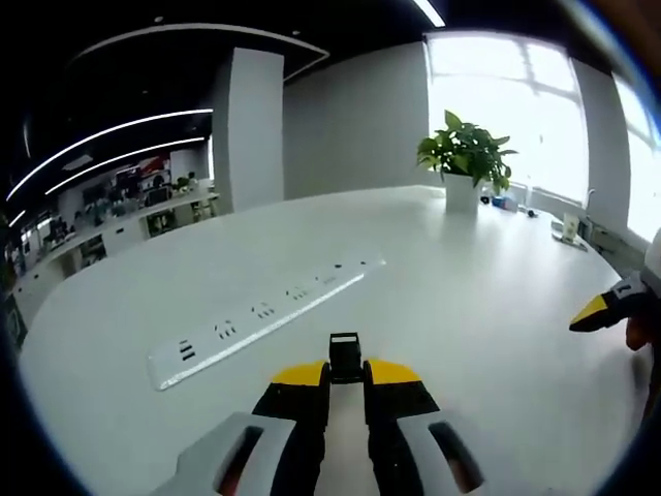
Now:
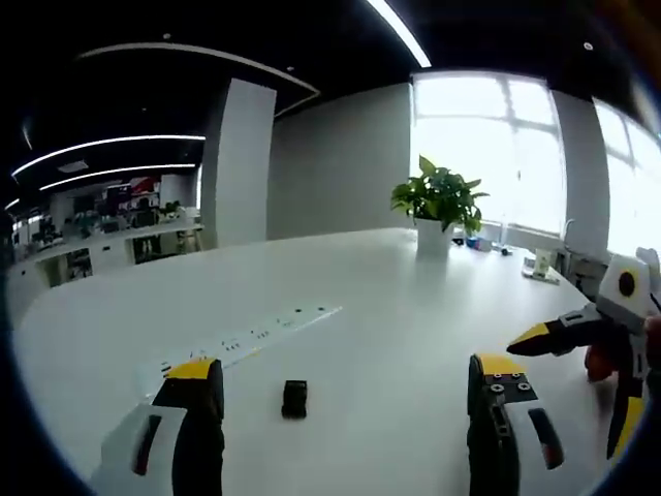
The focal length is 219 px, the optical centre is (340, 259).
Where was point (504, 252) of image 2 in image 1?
[531, 214]
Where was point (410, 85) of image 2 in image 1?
[424, 44]
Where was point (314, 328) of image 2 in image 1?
[357, 285]
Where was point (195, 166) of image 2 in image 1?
[205, 139]
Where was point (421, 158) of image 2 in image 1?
[447, 113]
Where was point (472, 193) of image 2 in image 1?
[500, 150]
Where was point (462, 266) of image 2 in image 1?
[490, 225]
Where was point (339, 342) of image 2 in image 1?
[388, 301]
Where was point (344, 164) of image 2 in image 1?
[360, 124]
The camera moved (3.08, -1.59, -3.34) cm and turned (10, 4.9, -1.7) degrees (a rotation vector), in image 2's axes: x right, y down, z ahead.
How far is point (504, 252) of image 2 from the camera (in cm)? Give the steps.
Same point in image 1: (531, 214)
Lens distortion: too large to triangulate
Depth ≈ 87.1 cm
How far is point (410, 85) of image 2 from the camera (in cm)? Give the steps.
Same point in image 1: (424, 44)
Lens distortion: too large to triangulate
Depth ≈ 187.0 cm
